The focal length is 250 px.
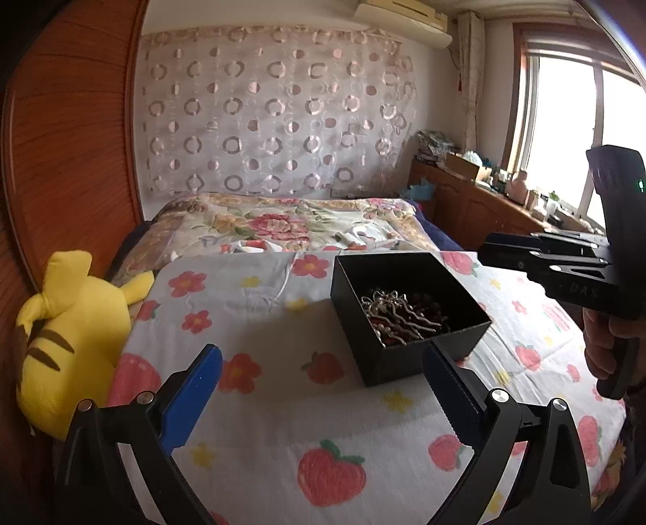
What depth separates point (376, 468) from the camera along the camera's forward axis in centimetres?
13.9

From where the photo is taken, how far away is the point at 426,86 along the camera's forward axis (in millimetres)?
1608

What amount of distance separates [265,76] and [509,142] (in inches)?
77.23

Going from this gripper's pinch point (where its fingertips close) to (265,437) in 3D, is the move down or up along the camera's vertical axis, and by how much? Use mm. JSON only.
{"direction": "down", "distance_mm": 87}

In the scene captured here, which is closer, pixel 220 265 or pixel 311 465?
pixel 311 465

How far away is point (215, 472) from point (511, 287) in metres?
0.489

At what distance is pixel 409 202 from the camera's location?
1403mm

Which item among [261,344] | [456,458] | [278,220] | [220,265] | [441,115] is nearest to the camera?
[456,458]

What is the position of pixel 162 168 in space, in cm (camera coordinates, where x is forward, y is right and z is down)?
(157.4, -129.5, -86.5)

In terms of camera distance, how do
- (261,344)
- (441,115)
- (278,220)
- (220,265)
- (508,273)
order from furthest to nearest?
1. (441,115)
2. (278,220)
3. (508,273)
4. (220,265)
5. (261,344)

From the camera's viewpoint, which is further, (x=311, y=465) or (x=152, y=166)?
(x=152, y=166)

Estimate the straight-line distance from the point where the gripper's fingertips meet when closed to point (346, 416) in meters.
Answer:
0.093

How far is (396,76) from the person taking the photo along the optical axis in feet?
5.007

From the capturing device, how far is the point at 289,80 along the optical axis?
1443mm

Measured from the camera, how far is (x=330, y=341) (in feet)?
0.789

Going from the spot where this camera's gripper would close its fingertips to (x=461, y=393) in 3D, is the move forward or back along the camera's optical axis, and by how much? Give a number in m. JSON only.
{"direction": "back", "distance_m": 0.060}

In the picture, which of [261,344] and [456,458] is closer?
[456,458]

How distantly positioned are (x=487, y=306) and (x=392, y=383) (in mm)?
209

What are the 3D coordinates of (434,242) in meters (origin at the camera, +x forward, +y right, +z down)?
(1.109, 0.541, -0.156)

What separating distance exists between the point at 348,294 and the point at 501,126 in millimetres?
2198

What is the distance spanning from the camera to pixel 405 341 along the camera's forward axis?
0.228 metres

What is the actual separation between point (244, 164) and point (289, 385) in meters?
1.945

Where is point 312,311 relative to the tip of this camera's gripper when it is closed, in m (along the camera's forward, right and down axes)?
(0.143, -0.011, 0.006)

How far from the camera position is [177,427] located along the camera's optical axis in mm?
61

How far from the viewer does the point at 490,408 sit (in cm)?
5.8

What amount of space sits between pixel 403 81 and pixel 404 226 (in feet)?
4.907

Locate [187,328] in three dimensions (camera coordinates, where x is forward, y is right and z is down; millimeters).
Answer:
(231, -142, 57)
